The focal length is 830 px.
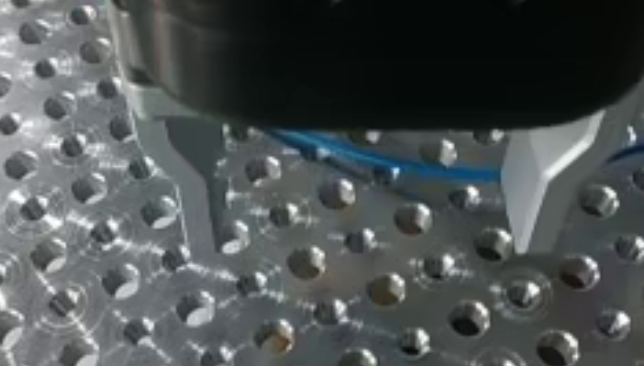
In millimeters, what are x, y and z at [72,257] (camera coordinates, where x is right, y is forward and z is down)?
(-61, 204, 18)

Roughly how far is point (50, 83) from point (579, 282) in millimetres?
149

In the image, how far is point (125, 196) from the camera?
21.2 centimetres

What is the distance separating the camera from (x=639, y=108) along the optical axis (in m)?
0.217

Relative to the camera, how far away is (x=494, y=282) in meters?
0.195

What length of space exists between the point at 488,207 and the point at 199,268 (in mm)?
72

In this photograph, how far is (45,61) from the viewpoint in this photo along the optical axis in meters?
0.236

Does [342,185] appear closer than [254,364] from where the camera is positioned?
No

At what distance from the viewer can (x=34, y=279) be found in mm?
201

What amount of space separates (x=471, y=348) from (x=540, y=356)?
0.053 ft

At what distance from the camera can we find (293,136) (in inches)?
8.51

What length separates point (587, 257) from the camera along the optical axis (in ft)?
0.647

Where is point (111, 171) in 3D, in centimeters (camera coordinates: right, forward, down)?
(-5.5, 21.6, -0.3)

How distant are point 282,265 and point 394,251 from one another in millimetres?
27

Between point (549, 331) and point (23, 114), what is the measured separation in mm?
147

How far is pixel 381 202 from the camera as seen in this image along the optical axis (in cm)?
20.7

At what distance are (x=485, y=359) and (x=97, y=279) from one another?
0.305 feet

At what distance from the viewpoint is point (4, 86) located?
0.232 metres

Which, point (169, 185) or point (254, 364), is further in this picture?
point (169, 185)

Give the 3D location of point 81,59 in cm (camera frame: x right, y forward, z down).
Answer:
(-6.8, 23.5, -3.5)

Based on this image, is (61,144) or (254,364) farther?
(61,144)
